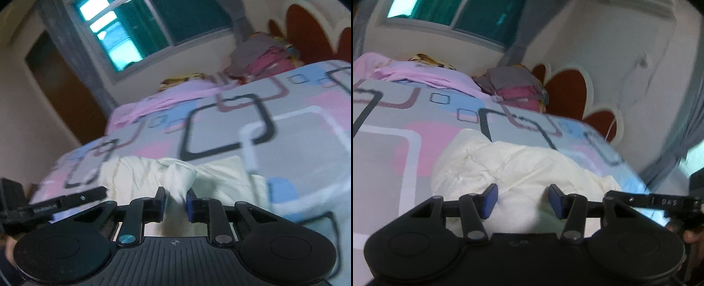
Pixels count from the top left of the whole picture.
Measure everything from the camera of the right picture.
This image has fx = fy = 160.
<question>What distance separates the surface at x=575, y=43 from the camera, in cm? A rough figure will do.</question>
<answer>The depth is 145 centimetres.</answer>
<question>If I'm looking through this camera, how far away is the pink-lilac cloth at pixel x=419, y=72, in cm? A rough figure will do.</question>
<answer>It's 51 centimetres away.</answer>
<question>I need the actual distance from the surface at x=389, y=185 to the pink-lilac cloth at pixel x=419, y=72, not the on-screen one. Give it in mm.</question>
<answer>Somewhere around 565 millimetres.</answer>
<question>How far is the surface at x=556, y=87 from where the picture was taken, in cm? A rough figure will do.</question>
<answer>The surface at x=556, y=87 sits about 156 centimetres away.</answer>
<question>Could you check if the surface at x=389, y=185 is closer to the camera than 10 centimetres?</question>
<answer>No.</answer>
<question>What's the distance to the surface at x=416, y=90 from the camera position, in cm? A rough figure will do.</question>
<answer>It's about 40 centimetres away.</answer>
